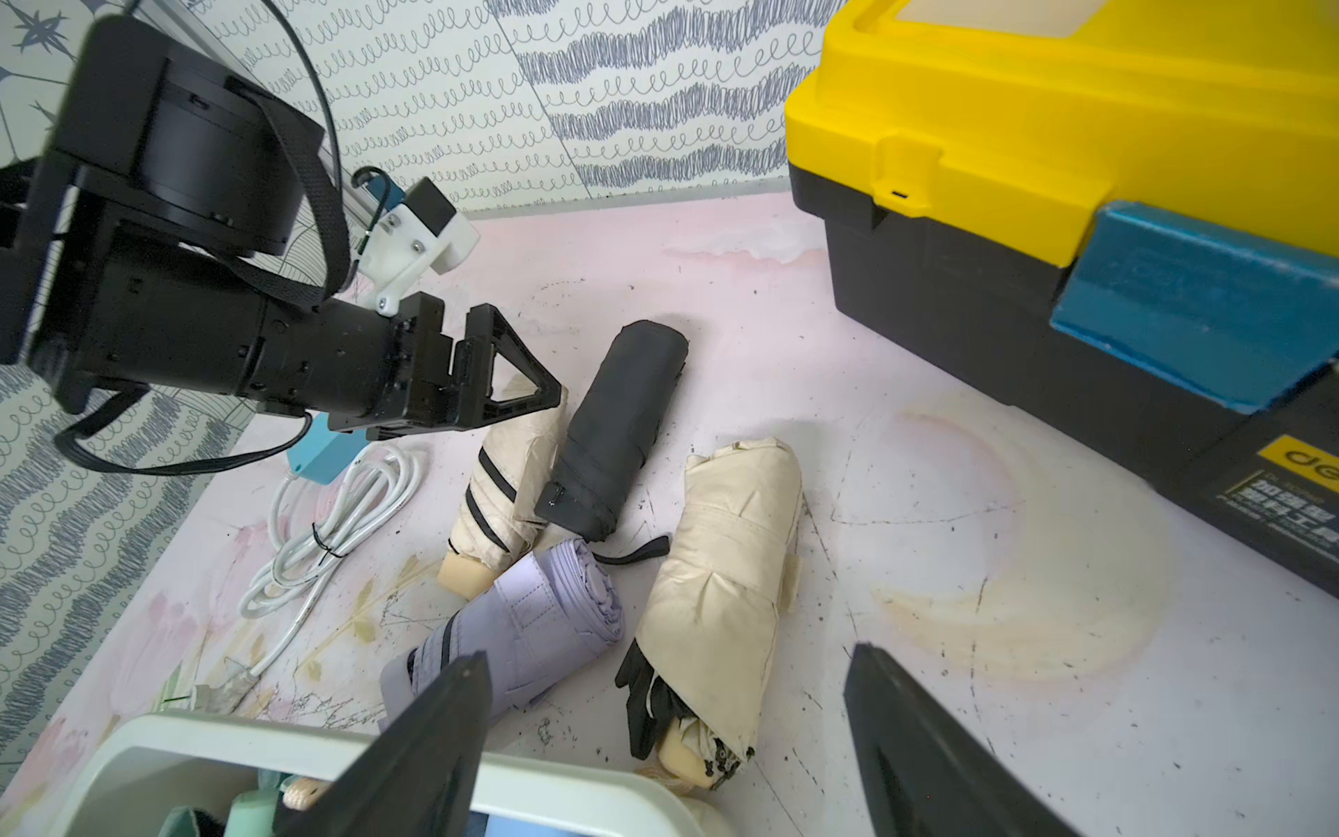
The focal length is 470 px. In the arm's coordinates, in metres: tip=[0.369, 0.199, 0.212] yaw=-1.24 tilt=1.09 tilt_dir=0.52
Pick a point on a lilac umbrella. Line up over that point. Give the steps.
Lilac umbrella: at (521, 622)
Spot straight below the gripper: (787, 721)
Gap right in the image ≈ -0.145 m
Gap up in the image ≈ 0.046 m
Image right, in the arm's axes = (cos(yaw), sin(yaw)) = (cos(-1.24), sin(-1.24)) = (0.325, -0.946)
Image up, in the arm's axes = (-sin(yaw), cos(yaw)) = (0.946, 0.325)
Move = gap right × image right + gap up × image up = -0.145 × (0.325, -0.946) + 0.046 × (0.946, 0.325) = (-0.004, 0.152) m
Target = tip + move = (0.369, 0.199) + (-0.004, 0.152) = (0.365, 0.351) m
Length of the move = √((-0.004)² + 0.152²) = 0.152 m
Lined up already (within 0.02 m)? 0.152 ≥ 0.02, so no
